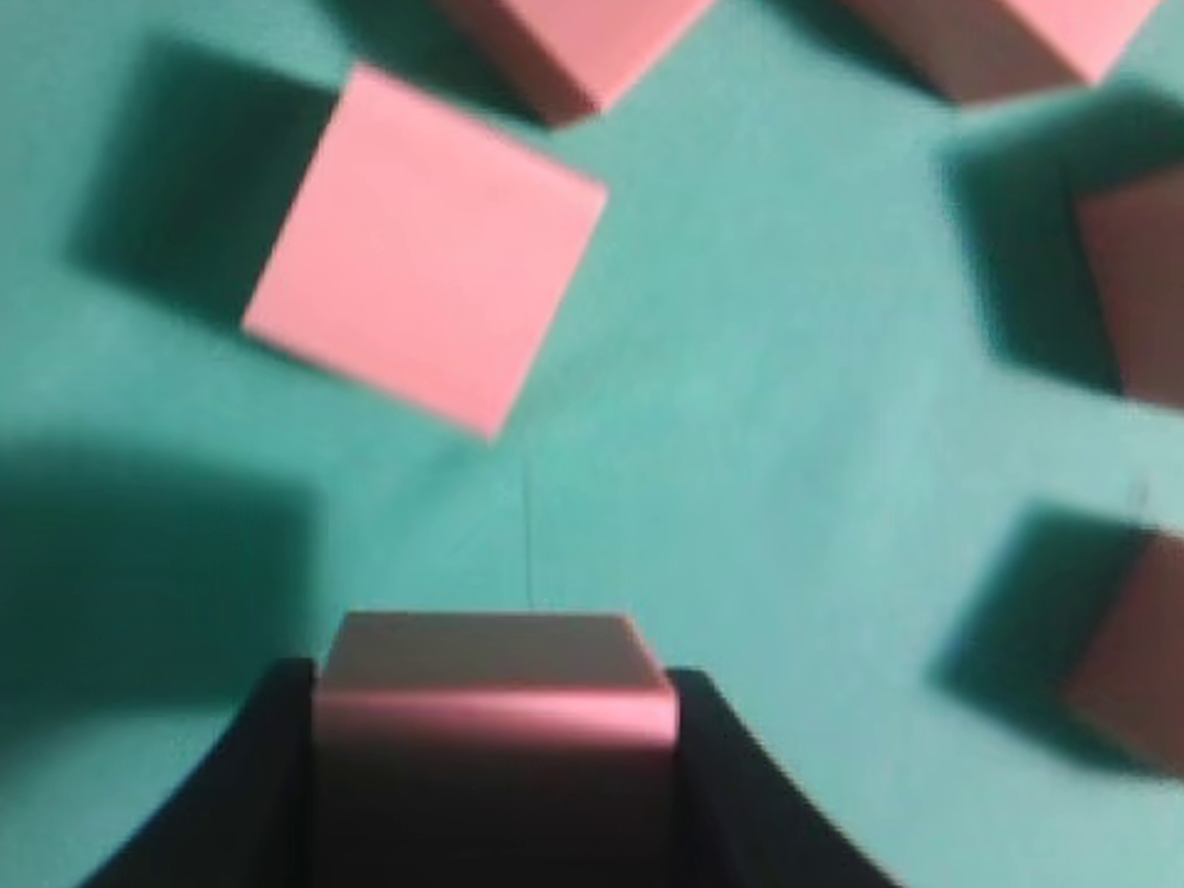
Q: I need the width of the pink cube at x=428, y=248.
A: Around 3.0 cm
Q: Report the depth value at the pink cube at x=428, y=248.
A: Around 12.8 cm
